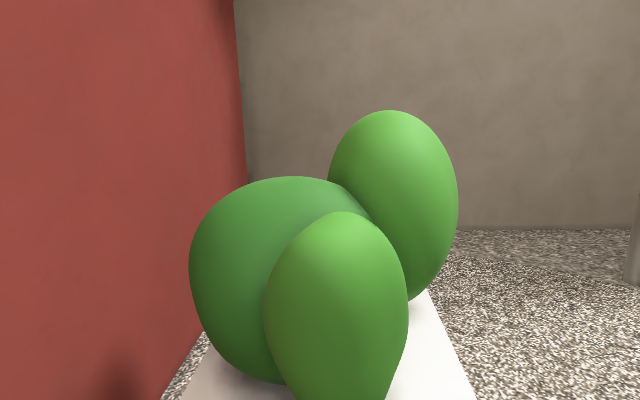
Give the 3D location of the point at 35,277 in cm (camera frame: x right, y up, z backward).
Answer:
(-48.9, -13.3, -59.9)

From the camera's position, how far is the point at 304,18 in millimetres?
2013

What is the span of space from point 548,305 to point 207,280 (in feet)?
4.698

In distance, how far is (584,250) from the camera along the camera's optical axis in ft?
6.229

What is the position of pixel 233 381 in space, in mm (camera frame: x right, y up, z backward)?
(-137, -288, -554)

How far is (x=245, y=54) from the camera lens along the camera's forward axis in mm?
2084

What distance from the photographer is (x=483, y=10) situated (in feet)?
6.368

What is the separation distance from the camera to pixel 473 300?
4.744 feet

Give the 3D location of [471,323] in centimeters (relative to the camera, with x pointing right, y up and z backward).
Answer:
(56.2, -45.8, -129.4)

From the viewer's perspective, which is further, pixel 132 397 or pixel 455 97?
pixel 455 97

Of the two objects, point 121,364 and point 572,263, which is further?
point 572,263

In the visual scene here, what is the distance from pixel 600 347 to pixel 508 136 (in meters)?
1.306

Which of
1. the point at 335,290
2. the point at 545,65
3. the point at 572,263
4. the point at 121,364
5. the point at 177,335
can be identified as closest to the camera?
the point at 335,290

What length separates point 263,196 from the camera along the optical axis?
52.0 centimetres

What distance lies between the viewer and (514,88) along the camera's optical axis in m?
2.031

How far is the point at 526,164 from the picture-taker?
84.02 inches

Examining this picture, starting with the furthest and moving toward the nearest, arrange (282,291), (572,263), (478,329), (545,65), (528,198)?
(528,198)
(545,65)
(572,263)
(478,329)
(282,291)

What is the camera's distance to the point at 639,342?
1165 millimetres

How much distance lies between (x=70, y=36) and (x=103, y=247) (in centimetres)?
43.3

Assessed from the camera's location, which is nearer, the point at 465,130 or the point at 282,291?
the point at 282,291

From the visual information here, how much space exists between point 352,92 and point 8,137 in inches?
69.94

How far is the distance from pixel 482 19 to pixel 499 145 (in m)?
0.722

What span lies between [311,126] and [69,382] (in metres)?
1.751
